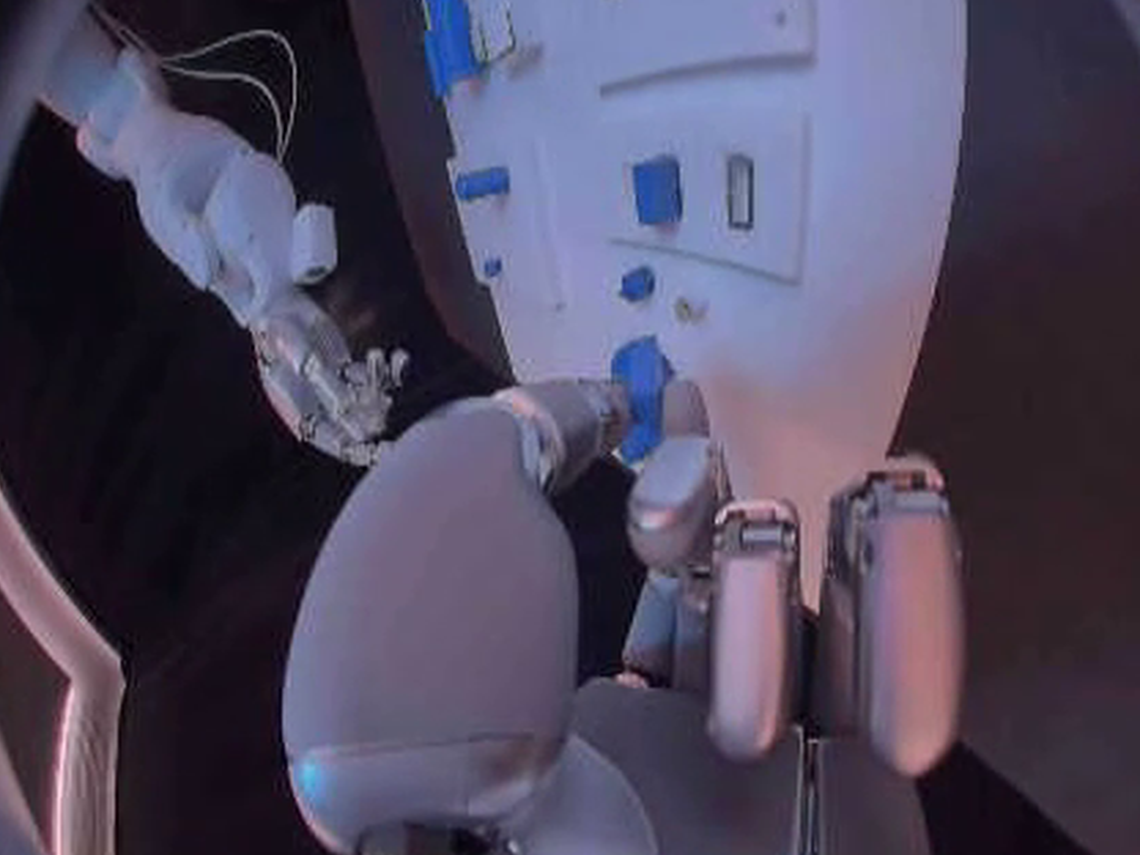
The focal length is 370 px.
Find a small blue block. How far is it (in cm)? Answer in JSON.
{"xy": [656, 182], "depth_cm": 14.3}
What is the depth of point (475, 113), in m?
0.25
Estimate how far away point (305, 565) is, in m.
0.84
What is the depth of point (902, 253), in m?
0.10
